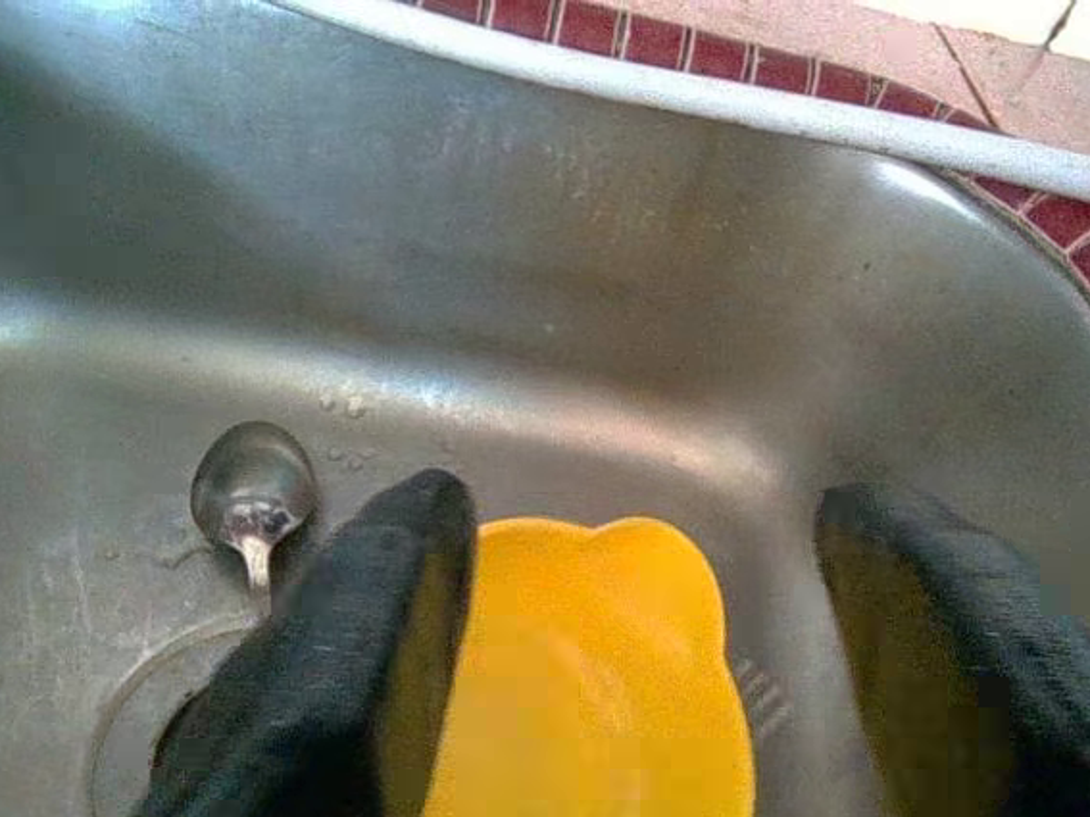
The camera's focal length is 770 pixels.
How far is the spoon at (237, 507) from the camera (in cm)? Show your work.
True span: about 3.5 cm
Edge pixels: (193, 488), (291, 531)
Apparent span = sqrt((291 - 193)^2 + (531 - 488)^2) = 107 px
Distance = focal length * true span / apparent span = 770 * 3.5 / 107 = 25.2 cm
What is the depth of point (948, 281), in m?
0.219
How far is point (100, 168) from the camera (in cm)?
23.2
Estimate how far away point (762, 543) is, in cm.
28.5
